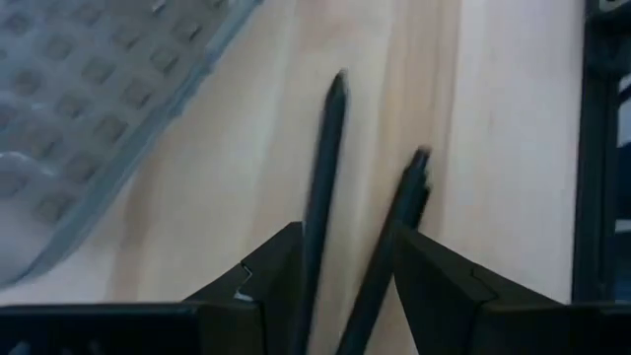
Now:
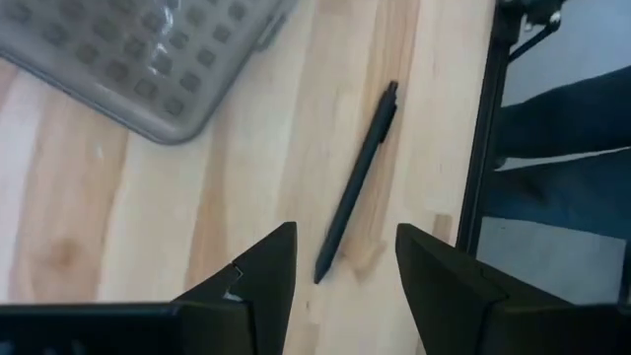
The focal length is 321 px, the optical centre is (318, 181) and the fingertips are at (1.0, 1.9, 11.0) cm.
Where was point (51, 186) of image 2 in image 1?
out of view
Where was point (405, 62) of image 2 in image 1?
[441, 115]
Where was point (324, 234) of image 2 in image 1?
out of view
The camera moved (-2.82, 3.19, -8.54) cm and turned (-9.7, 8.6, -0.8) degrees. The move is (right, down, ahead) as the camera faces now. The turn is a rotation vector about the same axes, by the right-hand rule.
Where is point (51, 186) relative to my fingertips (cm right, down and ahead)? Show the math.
Match in image 1: out of view, so can't triangulate
Depth by eye ~ 17.2 cm
Right of the camera ~ -14.5 cm
Down from the camera ~ 0.3 cm
Offset = (right, down, depth) - fingertips = (-14.5, 0.3, 17.2) - (1.0, 1.9, 11.0) = (-15.5, -1.6, 6.2) cm
Between the fingers? no
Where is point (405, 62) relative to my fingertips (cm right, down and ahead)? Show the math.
Match in image 1: (441, 115)
Lens distortion: small
With the camera's turn undone = (441, 115) rotated by (9.7, -8.6, 0.8) degrees = (394, 62)
Shift in x = 394 - 405 = -11 px
Pixels from centre = 394 - 318 = 76 px
Depth = (focal length * move right - pixels from centre * move ahead) / shift = (321 * (-2.82) - 76 * (-8.54)) / (-11) = (-905.22 - (-649.04)) / (-11) = -256.18 / (-11) = 23.3 cm
Right of the camera = (x - centre x) * depth / focal length = (405 - 318) * 23.3 / 321 = 6.3 cm
Down from the camera = (y - centre y) * depth / focal length = (62 - 181) * 23.3 / 321 = -8.6 cm
Offset = (right, down, depth) - fingertips = (6.3, -8.6, 23.3) - (1.0, 1.9, 11.0) = (5.3, -10.5, 12.3) cm
Between the fingers? no
